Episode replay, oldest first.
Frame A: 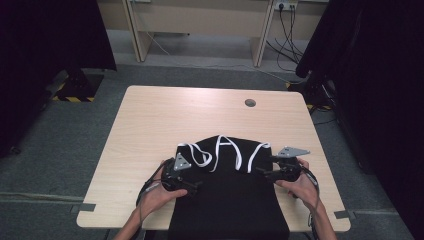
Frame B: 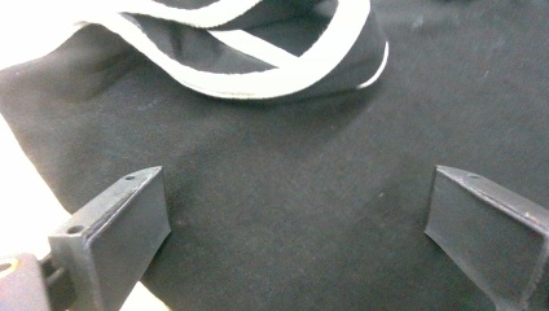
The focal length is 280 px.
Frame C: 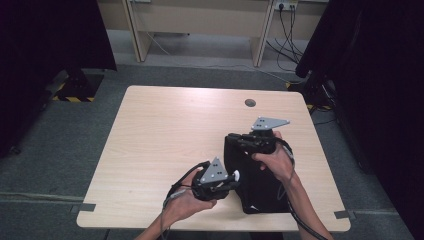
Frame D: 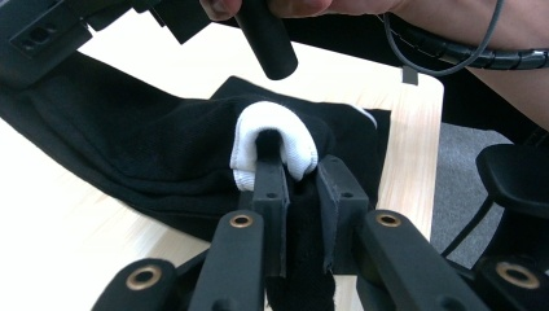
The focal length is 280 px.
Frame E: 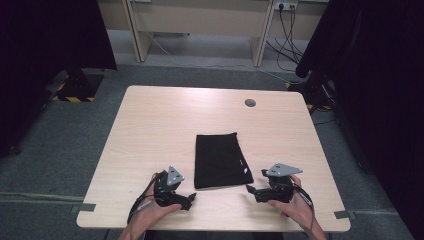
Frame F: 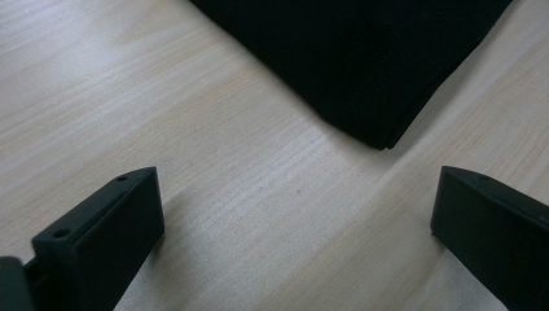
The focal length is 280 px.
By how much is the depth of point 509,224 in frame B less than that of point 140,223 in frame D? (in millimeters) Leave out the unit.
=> 166
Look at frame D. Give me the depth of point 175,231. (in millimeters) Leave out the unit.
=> 225
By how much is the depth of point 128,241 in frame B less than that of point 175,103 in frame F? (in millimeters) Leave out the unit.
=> 57
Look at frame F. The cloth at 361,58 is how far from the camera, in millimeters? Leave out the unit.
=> 133
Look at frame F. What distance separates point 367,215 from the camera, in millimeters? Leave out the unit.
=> 104
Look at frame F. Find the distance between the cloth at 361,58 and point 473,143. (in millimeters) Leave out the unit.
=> 61
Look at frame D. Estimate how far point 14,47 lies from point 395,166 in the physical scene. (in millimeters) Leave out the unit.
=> 293
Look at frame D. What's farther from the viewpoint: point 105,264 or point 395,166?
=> point 395,166
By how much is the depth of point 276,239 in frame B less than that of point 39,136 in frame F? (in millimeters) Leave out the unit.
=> 28
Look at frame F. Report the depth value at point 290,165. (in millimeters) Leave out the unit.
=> 113
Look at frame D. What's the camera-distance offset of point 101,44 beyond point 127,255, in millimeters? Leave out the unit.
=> 220
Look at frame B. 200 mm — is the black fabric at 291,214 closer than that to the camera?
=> yes
